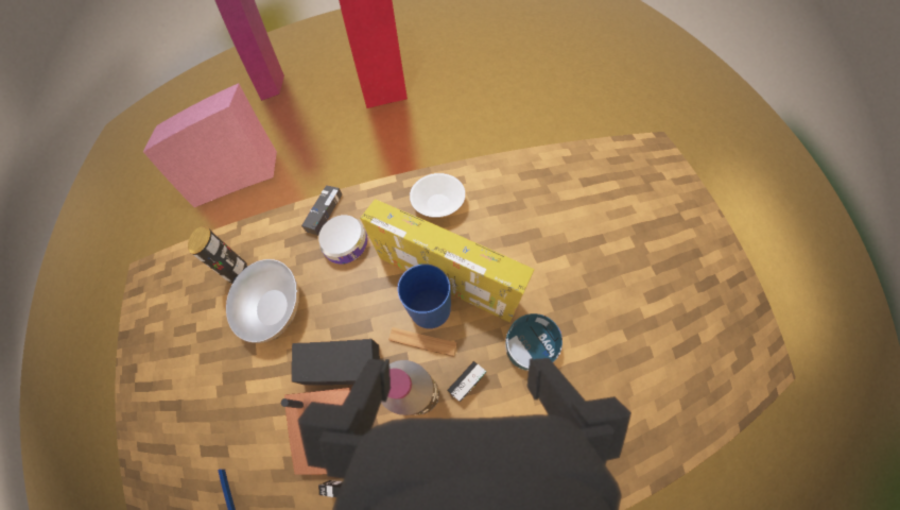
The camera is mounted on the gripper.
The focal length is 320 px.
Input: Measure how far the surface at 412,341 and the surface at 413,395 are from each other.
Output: 163 mm
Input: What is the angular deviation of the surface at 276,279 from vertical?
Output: 60 degrees
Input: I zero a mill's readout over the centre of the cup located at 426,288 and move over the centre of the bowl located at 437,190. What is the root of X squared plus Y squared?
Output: 200 mm
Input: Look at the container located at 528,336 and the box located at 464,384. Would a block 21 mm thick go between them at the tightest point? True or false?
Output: true
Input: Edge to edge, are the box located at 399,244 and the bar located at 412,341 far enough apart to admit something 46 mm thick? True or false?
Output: true
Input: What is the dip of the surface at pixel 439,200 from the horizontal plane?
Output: 1 degree
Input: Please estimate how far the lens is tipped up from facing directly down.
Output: 28 degrees
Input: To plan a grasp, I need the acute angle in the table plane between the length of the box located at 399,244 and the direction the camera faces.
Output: 57 degrees
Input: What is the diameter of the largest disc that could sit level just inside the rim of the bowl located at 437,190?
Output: 90 mm
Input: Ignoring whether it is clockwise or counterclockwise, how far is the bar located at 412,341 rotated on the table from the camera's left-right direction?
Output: 14 degrees
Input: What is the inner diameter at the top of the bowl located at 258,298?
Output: 145 mm
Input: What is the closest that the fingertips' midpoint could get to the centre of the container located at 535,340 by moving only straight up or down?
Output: 128 mm
